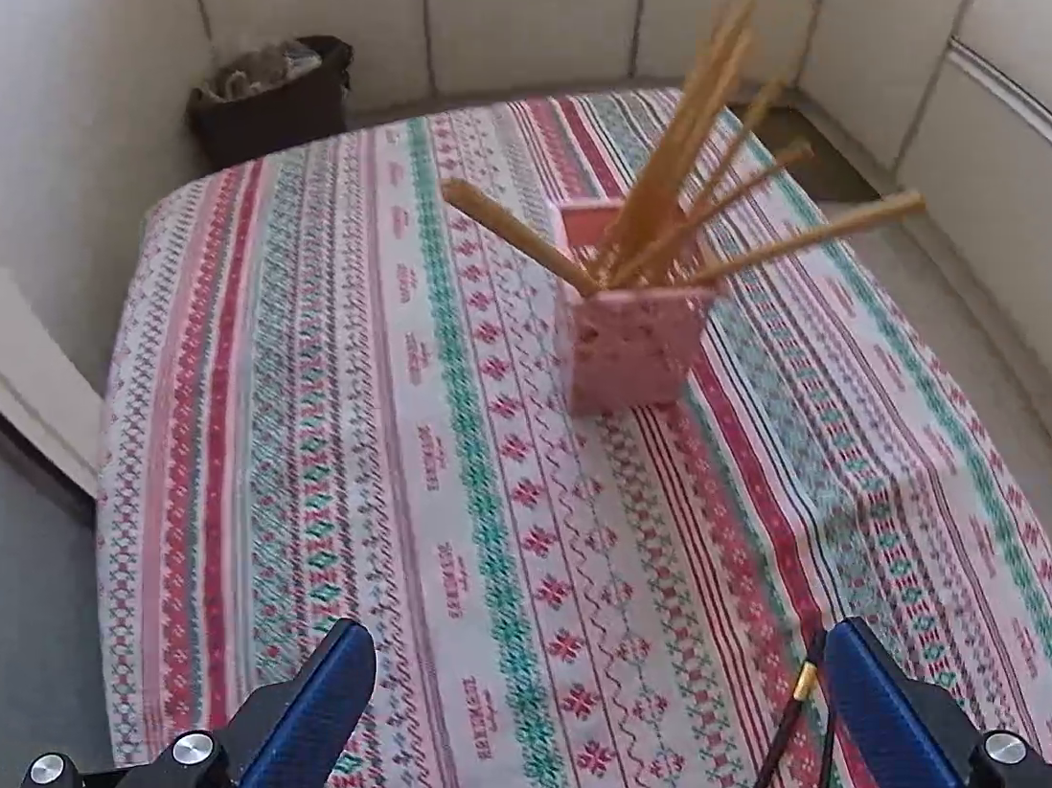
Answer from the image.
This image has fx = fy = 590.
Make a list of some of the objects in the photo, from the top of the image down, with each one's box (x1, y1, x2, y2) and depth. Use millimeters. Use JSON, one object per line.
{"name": "black trash can", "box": [187, 35, 353, 170], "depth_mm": 675}
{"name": "wooden chopstick", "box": [441, 179, 602, 296], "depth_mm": 149}
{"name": "wooden chopstick", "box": [682, 191, 926, 286], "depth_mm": 179}

